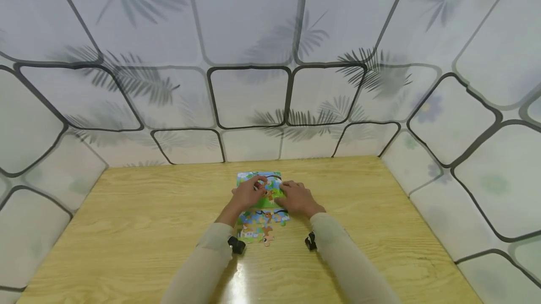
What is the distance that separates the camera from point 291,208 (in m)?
0.542

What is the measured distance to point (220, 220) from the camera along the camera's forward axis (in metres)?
0.460

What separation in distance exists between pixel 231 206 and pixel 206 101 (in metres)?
0.293

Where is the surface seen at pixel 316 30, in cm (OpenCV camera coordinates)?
(9.4, -27.2, 40.8)

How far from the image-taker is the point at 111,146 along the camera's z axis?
602 mm

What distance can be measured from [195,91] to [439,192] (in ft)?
2.245

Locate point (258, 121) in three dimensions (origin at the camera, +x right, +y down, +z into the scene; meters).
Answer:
(-0.031, -0.095, 0.581)

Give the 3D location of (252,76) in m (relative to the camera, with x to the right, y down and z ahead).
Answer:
(-0.041, -0.194, 0.473)

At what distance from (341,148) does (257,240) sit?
17.60 inches

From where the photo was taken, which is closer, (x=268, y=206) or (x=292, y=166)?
(x=268, y=206)

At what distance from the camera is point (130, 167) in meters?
0.689

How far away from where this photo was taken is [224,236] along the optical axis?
43.6cm

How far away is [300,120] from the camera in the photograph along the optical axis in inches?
23.29

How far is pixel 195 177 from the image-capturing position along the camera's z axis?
67.3 cm

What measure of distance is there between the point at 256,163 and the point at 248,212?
0.206 metres

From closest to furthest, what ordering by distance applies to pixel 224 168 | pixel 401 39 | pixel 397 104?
pixel 401 39
pixel 397 104
pixel 224 168

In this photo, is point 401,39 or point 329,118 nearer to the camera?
point 401,39

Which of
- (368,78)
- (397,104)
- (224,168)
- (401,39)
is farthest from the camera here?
(224,168)

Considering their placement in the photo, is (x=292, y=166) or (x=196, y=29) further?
(x=292, y=166)

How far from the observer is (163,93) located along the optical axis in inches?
18.80

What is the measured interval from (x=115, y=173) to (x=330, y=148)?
0.734 meters

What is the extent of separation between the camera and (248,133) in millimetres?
612

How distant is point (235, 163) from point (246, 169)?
0.054 meters
